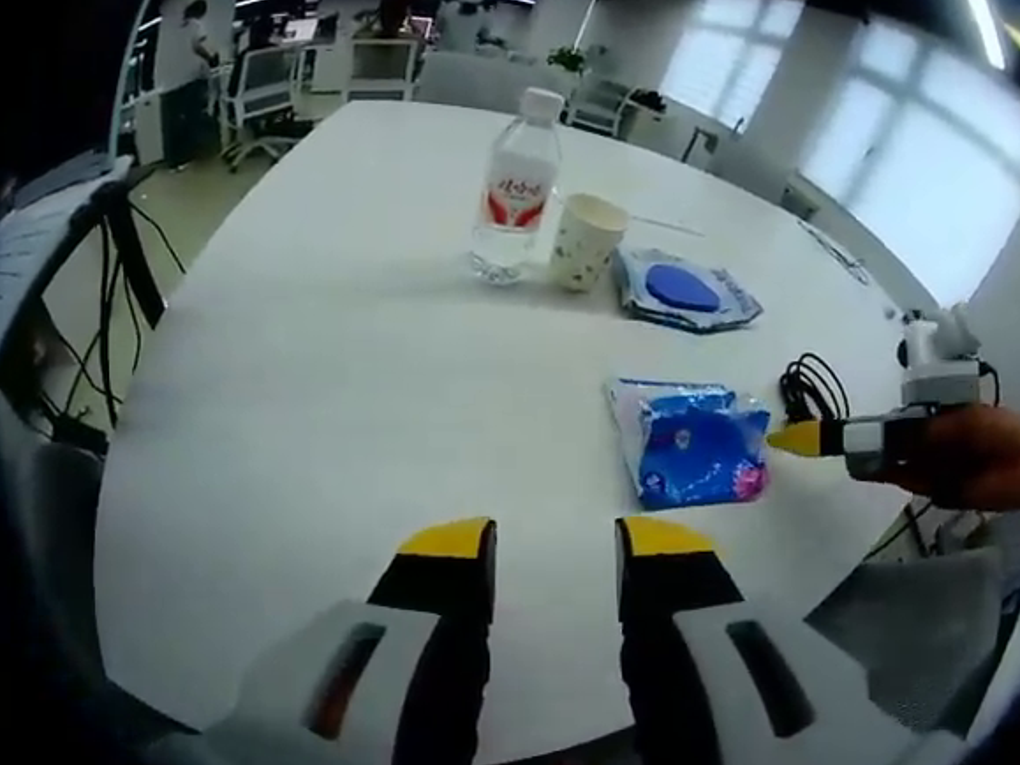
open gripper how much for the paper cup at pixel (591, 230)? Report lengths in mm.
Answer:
About 53 millimeters.
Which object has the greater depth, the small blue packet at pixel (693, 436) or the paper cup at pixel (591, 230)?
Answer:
I think the paper cup.
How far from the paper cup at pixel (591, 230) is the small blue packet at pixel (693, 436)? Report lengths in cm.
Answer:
About 18.7 centimeters apart.
